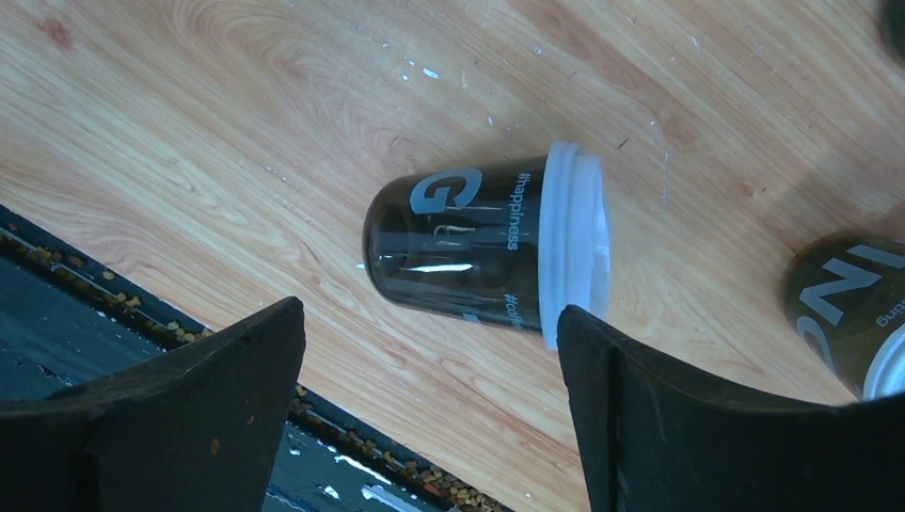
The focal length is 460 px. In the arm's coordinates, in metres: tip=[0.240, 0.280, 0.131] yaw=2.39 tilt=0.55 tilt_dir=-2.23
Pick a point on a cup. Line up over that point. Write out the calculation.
Cup: pixel (485, 237)
Spot straight below the gripper: (438, 271)
Offset right in the image: about 0.018 m
Offset up in the image: about 0.016 m
Image right, in the arm's axes = (cos(yaw), sin(yaw)) = (cos(2.39), sin(2.39)) = (-0.731, 0.683)
Image up, in the arm's axes = (-sin(yaw), cos(yaw)) = (-0.683, -0.731)
Move = offset right * image right + offset up * image up = 0.018 * (-0.731, 0.683) + 0.016 * (-0.683, -0.731) = (-0.024, 0.001) m
New position = tip + move = (0.240, 0.280) + (-0.024, 0.001) = (0.216, 0.281) m
Distance to move = sqrt((-0.024)^2 + 0.001^2) = 0.024 m
Lined up before the move (within 0.02 m)? 0.024 >= 0.02, so no
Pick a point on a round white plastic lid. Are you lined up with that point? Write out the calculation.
Round white plastic lid: pixel (880, 384)
Spot straight below the gripper: (438, 271)
Offset right in the image: about 0.171 m
Offset up in the image: about -0.040 m
Image right, in the arm's axes = (cos(yaw), sin(yaw)) = (cos(2.39), sin(2.39)) = (-0.731, 0.683)
Image up, in the arm's axes = (-sin(yaw), cos(yaw)) = (-0.683, -0.731)
Move = offset right * image right + offset up * image up = 0.171 * (-0.731, 0.683) + (-0.040) * (-0.683, -0.731) = (-0.098, 0.146) m
New position = tip + move = (0.240, 0.280) + (-0.098, 0.146) = (0.142, 0.426) m
Distance to move = sqrt((-0.098)^2 + 0.146^2) = 0.176 m
Lined up (within 0.02 m)? 0.176 >= 0.02, so no
